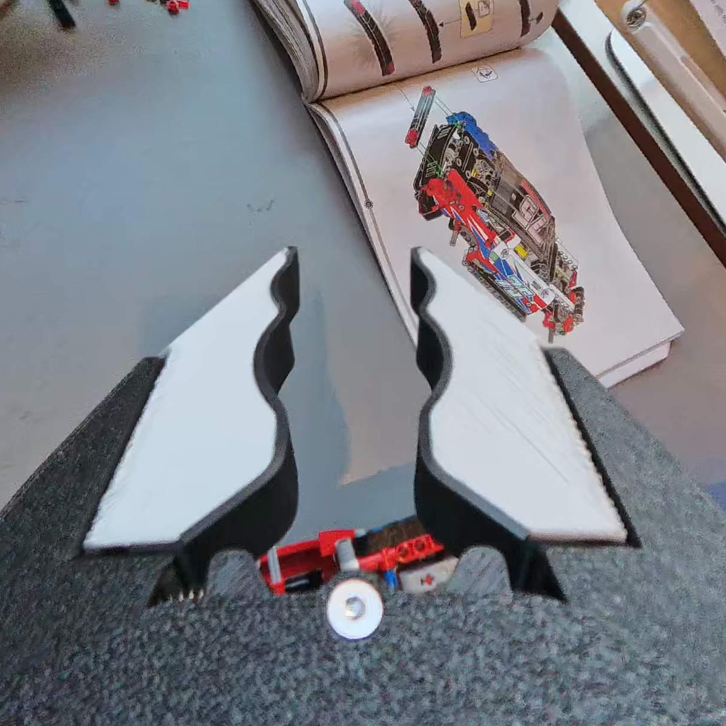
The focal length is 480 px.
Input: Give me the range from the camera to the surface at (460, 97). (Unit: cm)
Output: Approximately 31.4 cm.
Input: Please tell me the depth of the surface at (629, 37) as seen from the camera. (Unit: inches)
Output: About 12.3 in from the camera.
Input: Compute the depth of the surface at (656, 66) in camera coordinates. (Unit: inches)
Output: I'd estimate 12.2 in.
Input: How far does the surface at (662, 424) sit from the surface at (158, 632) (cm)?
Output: Approximately 37.1 cm.
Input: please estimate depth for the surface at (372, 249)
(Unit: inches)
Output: Roughly 12.3 in.
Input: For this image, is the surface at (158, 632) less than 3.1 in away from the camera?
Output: yes
